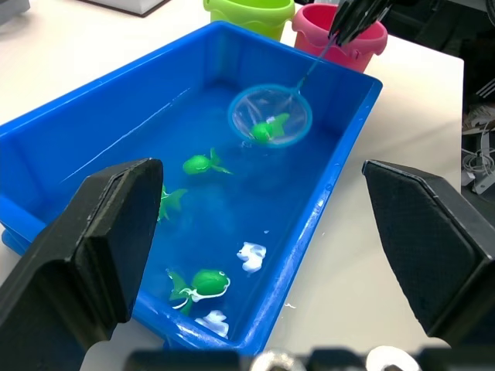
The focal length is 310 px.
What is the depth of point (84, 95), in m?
0.223
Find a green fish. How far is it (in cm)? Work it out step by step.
Pixel: (210, 284)
Opposite edges: (170, 294), (226, 290)
Size in the image = √((226 − 170)² + (294 − 290)²) = 56 px
True size ≈ 3.5 cm
Distance = focal length × true size / size in the image = 310 × 3.5 / 56 = 19.4 cm
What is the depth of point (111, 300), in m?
0.066
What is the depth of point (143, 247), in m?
0.078
